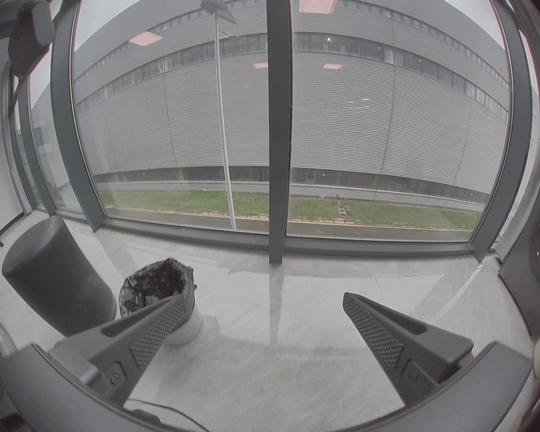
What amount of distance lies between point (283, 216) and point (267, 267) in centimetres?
27.6

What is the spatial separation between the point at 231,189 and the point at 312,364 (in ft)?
2.620

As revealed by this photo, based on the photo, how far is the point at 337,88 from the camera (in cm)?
51.8

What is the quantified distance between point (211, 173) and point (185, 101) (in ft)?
1.202

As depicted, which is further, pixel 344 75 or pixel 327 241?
pixel 327 241

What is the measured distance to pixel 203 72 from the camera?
54.3cm

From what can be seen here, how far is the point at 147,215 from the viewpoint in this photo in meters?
0.985

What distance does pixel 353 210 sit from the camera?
0.804 m

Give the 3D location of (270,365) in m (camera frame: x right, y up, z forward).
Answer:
(0.008, -0.478, 0.433)

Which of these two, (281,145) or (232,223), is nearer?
(281,145)

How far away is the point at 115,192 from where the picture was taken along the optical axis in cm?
92.4

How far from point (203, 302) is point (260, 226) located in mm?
473

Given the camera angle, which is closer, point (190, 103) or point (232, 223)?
point (190, 103)

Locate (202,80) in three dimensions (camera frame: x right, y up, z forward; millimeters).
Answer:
(-282, 584, 562)

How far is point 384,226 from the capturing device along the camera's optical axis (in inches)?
32.37

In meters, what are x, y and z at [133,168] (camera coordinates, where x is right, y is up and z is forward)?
(-0.829, 0.291, 0.816)

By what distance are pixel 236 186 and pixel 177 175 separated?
340mm

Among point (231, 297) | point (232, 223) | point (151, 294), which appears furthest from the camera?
point (232, 223)

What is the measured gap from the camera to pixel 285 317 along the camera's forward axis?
58.3 cm

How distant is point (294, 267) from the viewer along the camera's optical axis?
0.783 metres

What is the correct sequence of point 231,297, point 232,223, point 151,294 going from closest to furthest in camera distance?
1. point 151,294
2. point 231,297
3. point 232,223

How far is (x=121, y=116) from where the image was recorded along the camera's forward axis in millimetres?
644

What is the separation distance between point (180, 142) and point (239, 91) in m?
0.382
